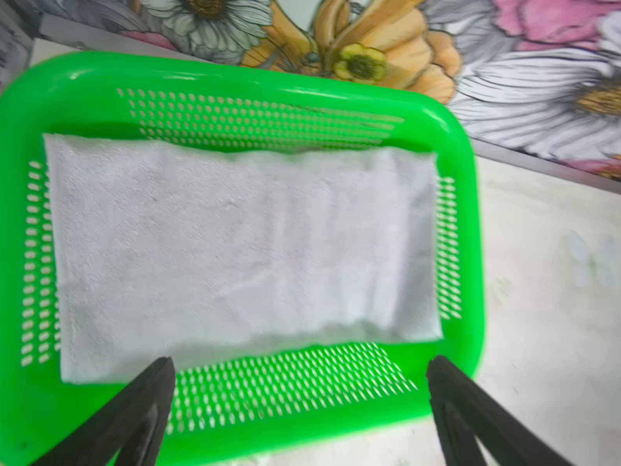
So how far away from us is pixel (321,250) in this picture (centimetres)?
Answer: 25.7 centimetres
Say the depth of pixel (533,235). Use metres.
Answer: 0.401 metres
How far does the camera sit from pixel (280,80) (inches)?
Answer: 8.2 inches
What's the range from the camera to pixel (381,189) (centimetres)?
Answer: 27.0 centimetres
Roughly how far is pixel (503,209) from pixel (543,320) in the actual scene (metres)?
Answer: 0.165 metres
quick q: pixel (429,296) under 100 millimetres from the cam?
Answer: no
